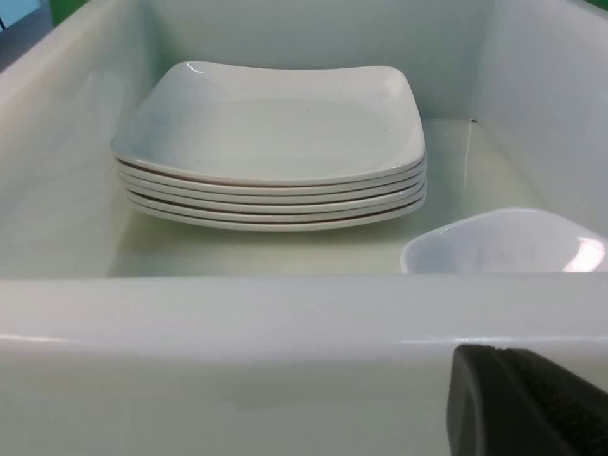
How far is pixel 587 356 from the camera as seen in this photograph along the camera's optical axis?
0.144 meters

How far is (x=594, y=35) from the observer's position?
423mm

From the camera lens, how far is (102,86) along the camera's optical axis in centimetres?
42.5

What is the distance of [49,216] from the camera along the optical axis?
12.77 inches

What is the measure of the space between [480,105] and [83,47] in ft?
1.304

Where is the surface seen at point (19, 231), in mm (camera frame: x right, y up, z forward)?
(-146, -2, 290)

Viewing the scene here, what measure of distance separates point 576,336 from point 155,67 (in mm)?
505

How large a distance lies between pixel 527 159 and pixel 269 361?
429mm

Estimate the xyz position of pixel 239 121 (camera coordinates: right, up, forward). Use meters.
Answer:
(-0.058, 0.096, 0.516)

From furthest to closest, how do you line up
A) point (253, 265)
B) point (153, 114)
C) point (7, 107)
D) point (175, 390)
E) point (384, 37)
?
point (384, 37) → point (153, 114) → point (253, 265) → point (7, 107) → point (175, 390)

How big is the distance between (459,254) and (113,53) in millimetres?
311

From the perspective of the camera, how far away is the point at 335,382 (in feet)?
0.472

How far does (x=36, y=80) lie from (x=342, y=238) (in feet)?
0.758

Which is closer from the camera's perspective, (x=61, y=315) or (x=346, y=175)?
(x=61, y=315)

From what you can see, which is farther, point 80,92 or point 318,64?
point 318,64

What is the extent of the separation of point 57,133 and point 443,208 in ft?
0.963

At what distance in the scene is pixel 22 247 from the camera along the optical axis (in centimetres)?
29.2

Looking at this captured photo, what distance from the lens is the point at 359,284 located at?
0.159 meters

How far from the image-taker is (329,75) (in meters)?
0.559

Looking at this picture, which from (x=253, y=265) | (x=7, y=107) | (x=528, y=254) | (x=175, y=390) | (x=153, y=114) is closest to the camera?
(x=175, y=390)

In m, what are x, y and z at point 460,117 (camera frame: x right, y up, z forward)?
(0.168, 0.119, 0.625)

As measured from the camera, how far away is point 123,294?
0.507ft
